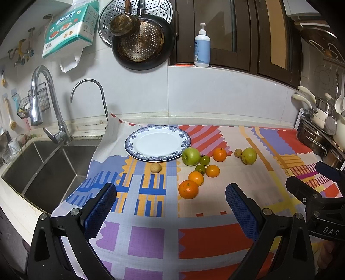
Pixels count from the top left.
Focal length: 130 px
Q1. To grasp the green apple seen at column 191, row 156, what opening width is needed? A rough figure will do.
A1. 49 mm.

Q2. Which one is more in the foreground, the cloth seen at column 149, row 235 or the green apple seen at column 191, row 156?
A2. The cloth.

Q3. Along the viewing direction, how far away is the plate seen at column 158, row 143? A rough figure will do.
A3. 443 mm.

